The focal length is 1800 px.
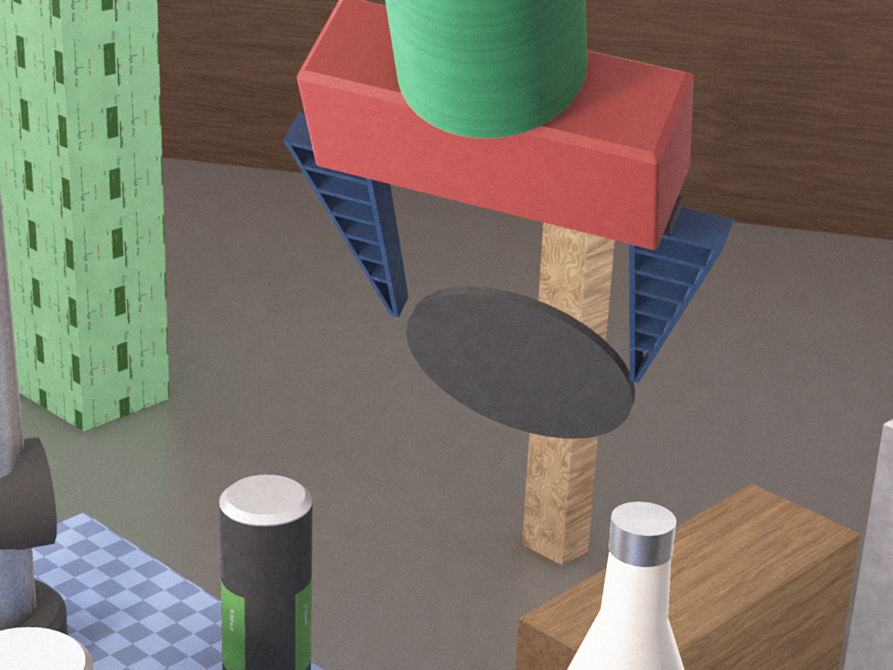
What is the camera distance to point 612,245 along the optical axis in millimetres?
2629

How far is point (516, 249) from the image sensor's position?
398.6cm

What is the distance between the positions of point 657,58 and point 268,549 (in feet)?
10.466

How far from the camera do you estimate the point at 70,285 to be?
9.977 feet

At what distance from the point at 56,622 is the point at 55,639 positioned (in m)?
0.150

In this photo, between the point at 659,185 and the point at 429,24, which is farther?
the point at 659,185

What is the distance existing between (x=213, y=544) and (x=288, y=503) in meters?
1.856

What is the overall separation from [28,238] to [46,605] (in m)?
2.082

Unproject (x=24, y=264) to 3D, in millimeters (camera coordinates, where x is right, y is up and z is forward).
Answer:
(-733, 122, 3126)

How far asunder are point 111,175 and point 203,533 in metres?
0.624

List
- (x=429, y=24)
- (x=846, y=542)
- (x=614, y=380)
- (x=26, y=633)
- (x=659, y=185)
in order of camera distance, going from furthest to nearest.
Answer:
(x=846, y=542) > (x=26, y=633) > (x=614, y=380) > (x=659, y=185) > (x=429, y=24)

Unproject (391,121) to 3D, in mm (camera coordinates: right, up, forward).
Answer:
(-19, 74, 627)

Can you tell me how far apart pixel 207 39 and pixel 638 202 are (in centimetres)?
377.3

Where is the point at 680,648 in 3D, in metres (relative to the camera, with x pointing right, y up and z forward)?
(0.285, -0.381, 2.186)

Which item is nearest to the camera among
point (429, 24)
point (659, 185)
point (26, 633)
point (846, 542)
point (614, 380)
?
point (429, 24)

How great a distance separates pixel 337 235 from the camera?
401.6 cm

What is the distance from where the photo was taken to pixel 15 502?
40.51 inches

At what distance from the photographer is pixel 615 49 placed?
407.3cm

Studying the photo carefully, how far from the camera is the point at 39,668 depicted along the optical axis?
35.87 inches

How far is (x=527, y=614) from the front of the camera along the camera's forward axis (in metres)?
2.237

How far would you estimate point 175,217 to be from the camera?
13.367 ft

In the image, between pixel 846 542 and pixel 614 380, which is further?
pixel 846 542

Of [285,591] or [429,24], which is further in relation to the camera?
[285,591]
